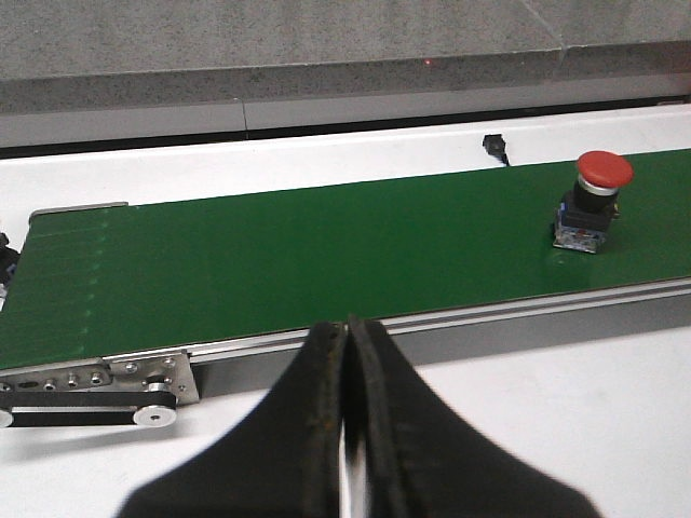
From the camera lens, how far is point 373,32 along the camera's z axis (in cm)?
62.6

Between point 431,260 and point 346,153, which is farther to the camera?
point 346,153

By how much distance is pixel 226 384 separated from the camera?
410 mm

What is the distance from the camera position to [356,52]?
59.0 centimetres

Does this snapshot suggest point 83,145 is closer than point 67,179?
No

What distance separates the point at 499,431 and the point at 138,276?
0.946ft

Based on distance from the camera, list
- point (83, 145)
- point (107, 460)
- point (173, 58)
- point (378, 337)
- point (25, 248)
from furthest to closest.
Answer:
point (83, 145), point (173, 58), point (25, 248), point (107, 460), point (378, 337)

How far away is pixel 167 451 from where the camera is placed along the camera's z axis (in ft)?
1.225

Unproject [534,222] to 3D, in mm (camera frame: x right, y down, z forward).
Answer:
(156, -10, 440)

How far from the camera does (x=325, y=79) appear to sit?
1.931 feet

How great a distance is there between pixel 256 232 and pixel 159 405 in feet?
0.484

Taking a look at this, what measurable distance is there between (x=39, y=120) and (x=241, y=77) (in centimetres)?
22.5

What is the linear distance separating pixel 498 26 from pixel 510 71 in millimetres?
68

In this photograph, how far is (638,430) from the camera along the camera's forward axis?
389 millimetres

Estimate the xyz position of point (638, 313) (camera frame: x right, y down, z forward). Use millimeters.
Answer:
(254, 68, 464)

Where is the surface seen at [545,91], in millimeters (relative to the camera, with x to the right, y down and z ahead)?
(246, -178, 659)

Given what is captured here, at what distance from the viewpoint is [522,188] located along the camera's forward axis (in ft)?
1.549

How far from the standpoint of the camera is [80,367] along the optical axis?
1.120 feet

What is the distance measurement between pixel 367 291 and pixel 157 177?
0.312 m

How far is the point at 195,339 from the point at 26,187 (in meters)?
0.336

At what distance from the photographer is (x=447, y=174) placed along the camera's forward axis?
19.04 inches

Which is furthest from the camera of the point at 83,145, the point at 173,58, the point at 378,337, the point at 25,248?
the point at 83,145

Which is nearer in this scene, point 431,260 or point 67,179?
point 431,260
